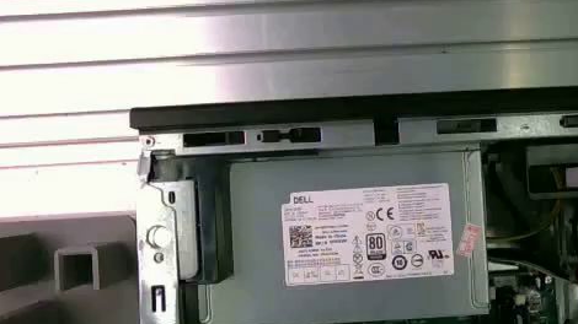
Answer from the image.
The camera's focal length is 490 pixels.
Suppose a fan blew on the grey fixture from the side that faces away from the centre of the picture. Which way would it get pushed, left or right?
=> right
Sorting objects by depth in ascending order, with depth measured from the camera, which comes last, the labelled power supply or the grey fixture?
=> the grey fixture
After rotating the image 360 degrees, does the labelled power supply appear to the left of the grey fixture?
=> no
Which of the labelled power supply or the grey fixture could the wrist camera touch with a shorter straight move?
=> the labelled power supply
Picture a shutter sliding down over the image from the top. Which gets covered first: the labelled power supply or the grey fixture?
=> the labelled power supply
